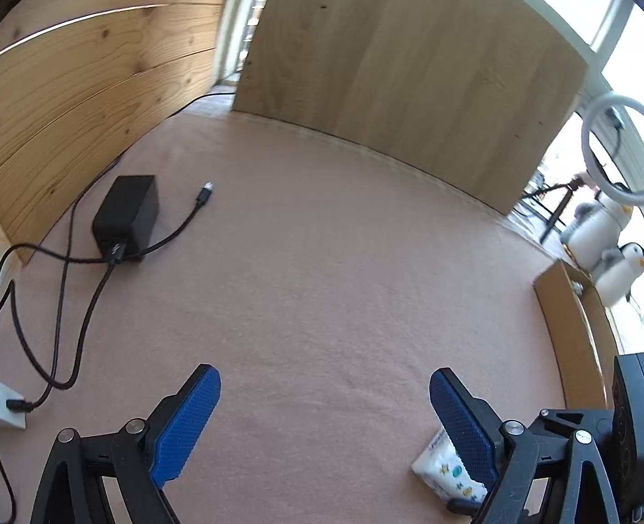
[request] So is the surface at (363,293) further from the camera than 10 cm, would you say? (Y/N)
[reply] Y
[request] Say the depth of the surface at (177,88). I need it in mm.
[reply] 355 mm
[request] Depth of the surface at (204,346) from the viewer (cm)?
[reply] 18.1 cm
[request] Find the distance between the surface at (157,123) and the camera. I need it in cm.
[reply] 34.1 cm
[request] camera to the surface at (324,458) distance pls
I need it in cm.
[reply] 15.5 cm
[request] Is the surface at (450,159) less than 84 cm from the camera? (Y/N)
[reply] Y
